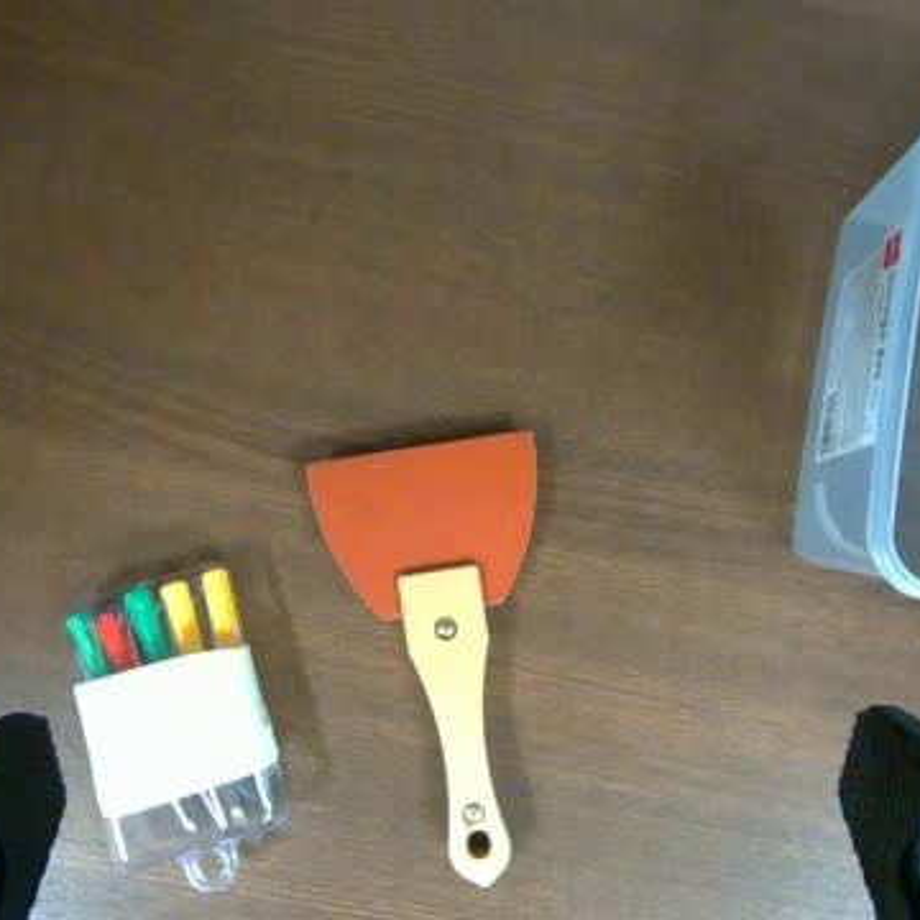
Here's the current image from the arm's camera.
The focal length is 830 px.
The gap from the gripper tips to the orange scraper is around 25.9 cm.
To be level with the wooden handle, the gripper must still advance 21.6 cm.
